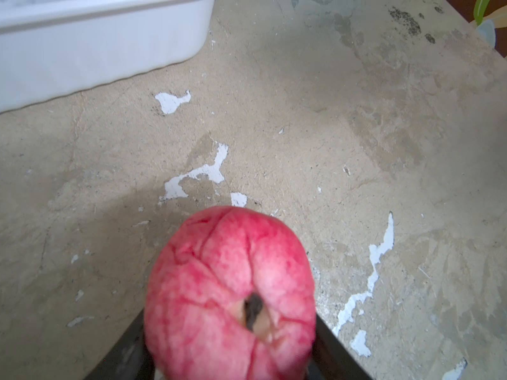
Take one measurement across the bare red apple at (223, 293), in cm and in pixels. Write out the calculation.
Actual size ~ 5.2 cm
Edges: (147, 293), (313, 293)
Size in the image = 313 - 147 = 166 px
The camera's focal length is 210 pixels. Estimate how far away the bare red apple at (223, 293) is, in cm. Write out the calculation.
Distance from the camera = focal length * actual size / size in the image = 210 * 5.2 / 166 = 6.6 cm
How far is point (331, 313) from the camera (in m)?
0.15
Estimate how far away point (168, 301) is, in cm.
5.9
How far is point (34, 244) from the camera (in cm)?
12.7
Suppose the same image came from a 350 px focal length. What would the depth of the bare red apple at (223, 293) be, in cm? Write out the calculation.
Distance from the camera = focal length * actual size / size in the image = 350 * 5.2 / 166 = 11.0 cm
